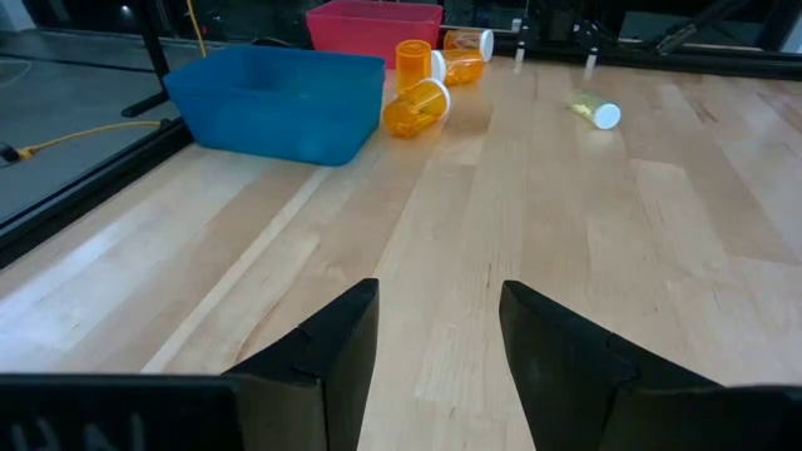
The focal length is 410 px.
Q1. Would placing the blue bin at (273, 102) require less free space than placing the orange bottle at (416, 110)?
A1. no

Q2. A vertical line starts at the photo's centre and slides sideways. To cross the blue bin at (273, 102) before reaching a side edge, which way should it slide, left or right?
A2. left

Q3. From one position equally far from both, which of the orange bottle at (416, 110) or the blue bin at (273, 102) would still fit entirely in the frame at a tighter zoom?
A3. the orange bottle

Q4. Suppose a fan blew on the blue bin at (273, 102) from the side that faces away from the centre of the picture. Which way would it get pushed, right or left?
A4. right

